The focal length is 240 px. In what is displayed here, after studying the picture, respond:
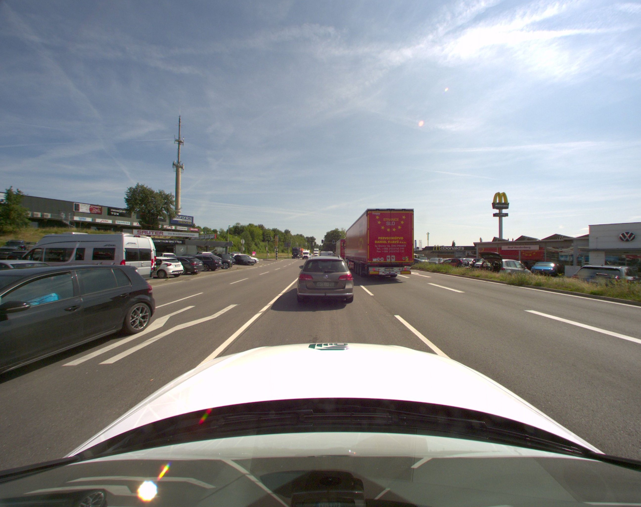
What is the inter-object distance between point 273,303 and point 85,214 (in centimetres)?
7911

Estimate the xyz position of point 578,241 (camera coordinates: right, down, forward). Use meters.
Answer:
(25.30, -0.99, 23.96)

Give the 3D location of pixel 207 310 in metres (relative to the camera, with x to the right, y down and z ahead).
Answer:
(-3.35, 1.64, 6.83)

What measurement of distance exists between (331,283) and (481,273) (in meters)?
12.0

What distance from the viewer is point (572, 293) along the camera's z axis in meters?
8.64

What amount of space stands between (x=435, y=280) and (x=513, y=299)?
5928 millimetres

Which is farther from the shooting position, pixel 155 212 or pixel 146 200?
pixel 155 212

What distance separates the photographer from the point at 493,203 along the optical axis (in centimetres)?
4482

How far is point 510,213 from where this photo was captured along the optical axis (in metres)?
44.6

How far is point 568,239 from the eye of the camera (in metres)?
24.1

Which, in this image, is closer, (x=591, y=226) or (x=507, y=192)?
(x=591, y=226)

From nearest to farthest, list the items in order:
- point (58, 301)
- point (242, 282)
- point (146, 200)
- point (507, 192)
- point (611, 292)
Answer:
point (58, 301)
point (611, 292)
point (242, 282)
point (507, 192)
point (146, 200)

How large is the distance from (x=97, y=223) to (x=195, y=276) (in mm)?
64903

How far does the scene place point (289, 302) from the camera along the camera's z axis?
7.41 meters

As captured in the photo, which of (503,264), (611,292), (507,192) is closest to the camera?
(611,292)

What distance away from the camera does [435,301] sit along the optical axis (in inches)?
296

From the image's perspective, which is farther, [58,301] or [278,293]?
[278,293]

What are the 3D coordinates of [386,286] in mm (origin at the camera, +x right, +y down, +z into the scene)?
(2836, 1579, 11140)

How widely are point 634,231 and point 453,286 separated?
23.2 meters

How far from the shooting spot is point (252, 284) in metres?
12.7

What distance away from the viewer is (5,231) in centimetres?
4450

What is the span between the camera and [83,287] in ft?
14.2

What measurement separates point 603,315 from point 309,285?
7.24 meters
